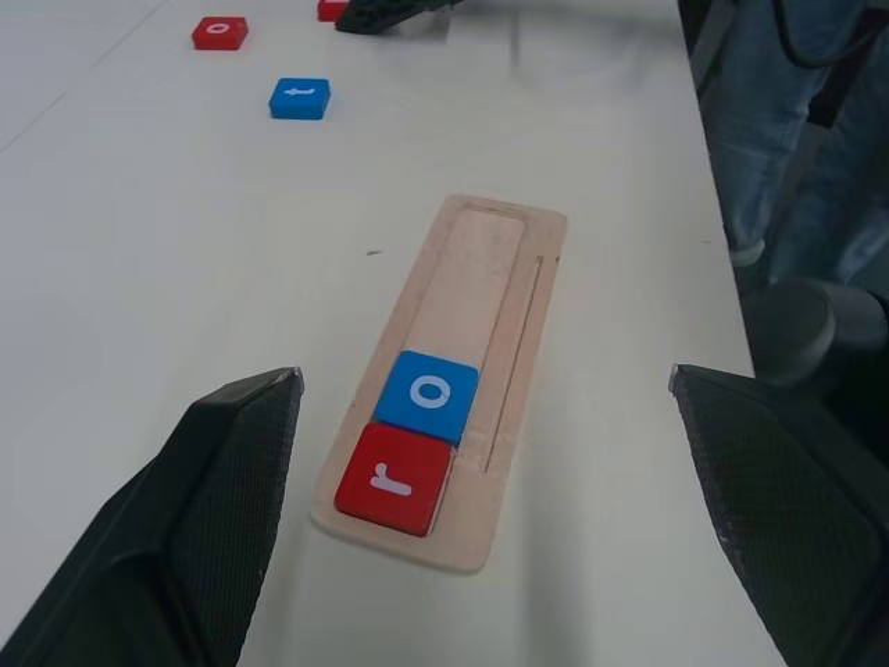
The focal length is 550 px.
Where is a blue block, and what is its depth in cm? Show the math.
Location: (427, 396)
Endpoints: (387, 382), (469, 408)
Span in the image = sqrt((469 - 387)^2 + (408 - 382)^2) = 86 px
Real span: about 2.8 cm
Depth = focal length * real span / span in the image = 550 * 2.8 / 86 = 17.9 cm
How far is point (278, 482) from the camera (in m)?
0.09
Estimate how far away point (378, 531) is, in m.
0.15
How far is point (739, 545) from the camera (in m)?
0.08
